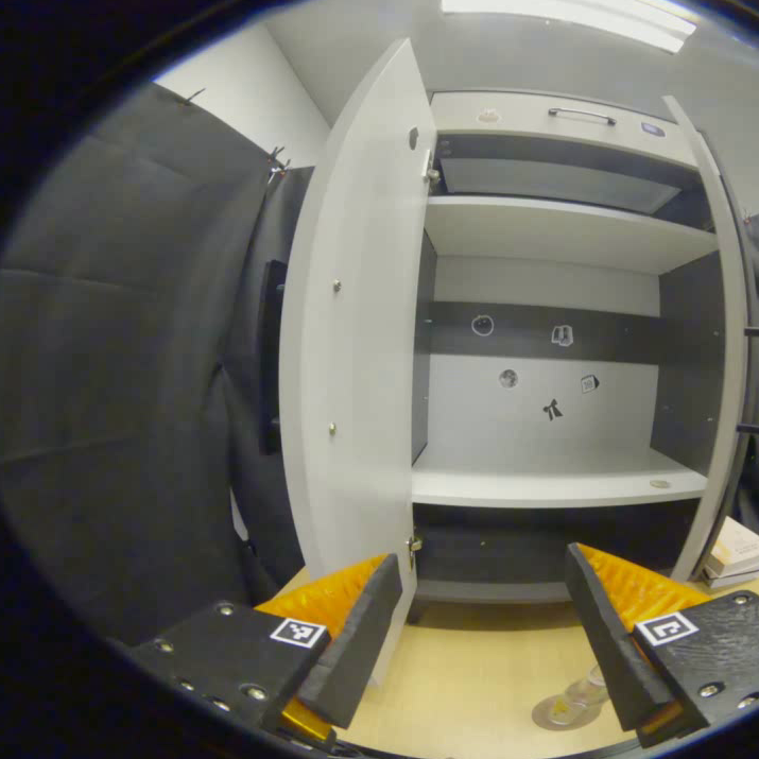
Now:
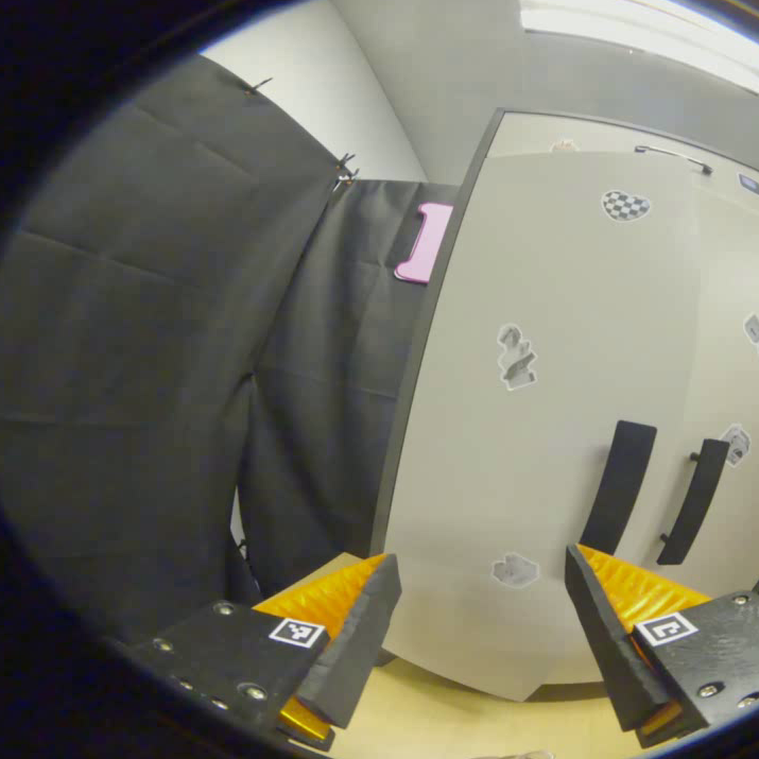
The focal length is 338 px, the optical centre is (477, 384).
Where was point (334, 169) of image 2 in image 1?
[266, 162]
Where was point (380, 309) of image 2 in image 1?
hidden
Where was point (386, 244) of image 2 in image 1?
hidden
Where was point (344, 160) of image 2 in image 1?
[275, 153]
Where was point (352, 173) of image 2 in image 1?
[284, 164]
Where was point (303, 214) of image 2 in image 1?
[242, 212]
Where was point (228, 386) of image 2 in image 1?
[203, 380]
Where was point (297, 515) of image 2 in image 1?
hidden
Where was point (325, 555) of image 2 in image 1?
hidden
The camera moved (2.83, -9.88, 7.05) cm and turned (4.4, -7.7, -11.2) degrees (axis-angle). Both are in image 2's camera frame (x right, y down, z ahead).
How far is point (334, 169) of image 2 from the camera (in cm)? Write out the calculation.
Match in image 1: (266, 162)
Lens distortion: too large to triangulate
Estimated depth ≈ 93.7 cm
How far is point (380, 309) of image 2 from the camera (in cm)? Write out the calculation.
Match in image 1: hidden, so can't triangulate
Estimated depth ≈ 91.7 cm
